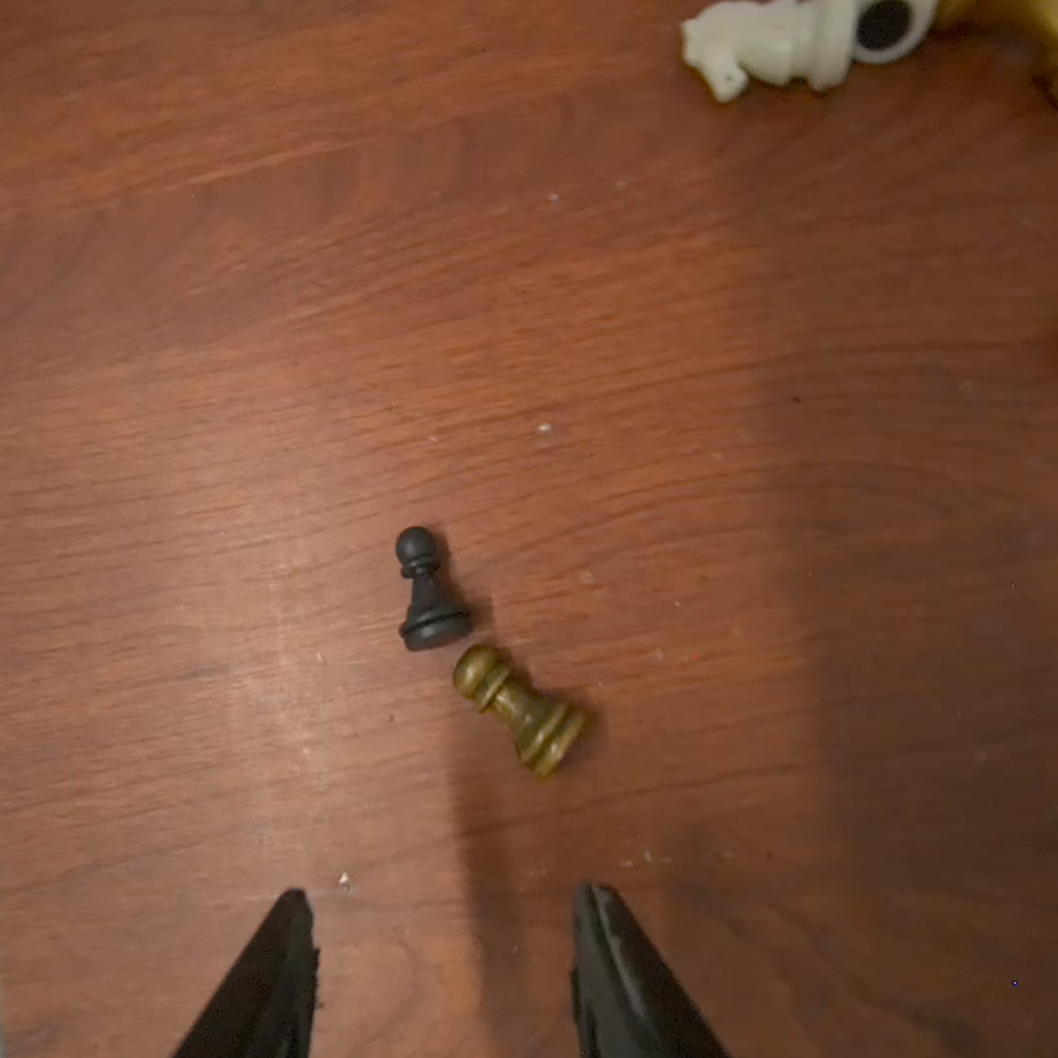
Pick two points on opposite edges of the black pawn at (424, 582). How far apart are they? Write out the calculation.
Actual size ~ 2.4 cm
Endpoints: (409, 529), (442, 645)
Apparent size = sqrt((442 - 409)**2 + (645 - 529)**2) = 121 px
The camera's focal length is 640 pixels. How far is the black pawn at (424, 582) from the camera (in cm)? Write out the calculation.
Depth = focal length * actual size / apparent size = 640 * 2.4 / 121 = 12.7 cm
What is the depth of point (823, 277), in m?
0.135
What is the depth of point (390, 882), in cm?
14.0
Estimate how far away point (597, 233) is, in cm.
14.0
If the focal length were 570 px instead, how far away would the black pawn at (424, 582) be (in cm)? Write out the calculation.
Depth = focal length * actual size / apparent size = 570 * 2.4 / 121 = 11.3 cm
